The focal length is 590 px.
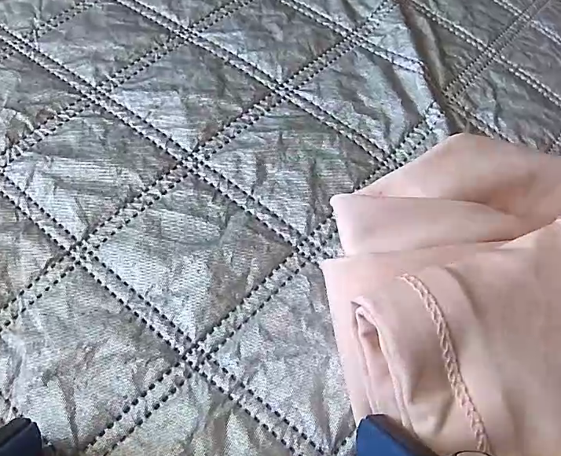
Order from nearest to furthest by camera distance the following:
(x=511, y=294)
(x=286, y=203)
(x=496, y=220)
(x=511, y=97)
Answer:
1. (x=511, y=294)
2. (x=496, y=220)
3. (x=286, y=203)
4. (x=511, y=97)

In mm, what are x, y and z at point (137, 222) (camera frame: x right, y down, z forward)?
(-46, -2, 186)

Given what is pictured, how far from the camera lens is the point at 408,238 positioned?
0.555 ft

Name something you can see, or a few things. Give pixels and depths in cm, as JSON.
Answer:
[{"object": "quilted bedspread", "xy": [74, 90], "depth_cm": 21.4}]

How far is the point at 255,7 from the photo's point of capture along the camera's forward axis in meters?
0.25

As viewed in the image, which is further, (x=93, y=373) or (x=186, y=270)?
(x=186, y=270)

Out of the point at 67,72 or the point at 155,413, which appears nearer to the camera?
the point at 155,413

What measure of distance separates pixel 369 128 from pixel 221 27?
0.259 feet

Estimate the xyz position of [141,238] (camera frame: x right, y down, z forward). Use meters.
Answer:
(-0.044, 0.003, 0.182)

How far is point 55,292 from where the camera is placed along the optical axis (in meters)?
0.17

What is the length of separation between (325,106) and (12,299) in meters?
0.14

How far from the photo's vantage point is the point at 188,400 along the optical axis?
0.16 metres

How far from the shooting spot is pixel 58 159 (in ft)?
0.63

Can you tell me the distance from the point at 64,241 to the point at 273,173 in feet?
0.24

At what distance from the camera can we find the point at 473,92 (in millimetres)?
243

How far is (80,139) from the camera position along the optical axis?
0.658 ft

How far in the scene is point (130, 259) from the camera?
0.584 ft

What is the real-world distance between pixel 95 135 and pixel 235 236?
0.212 feet
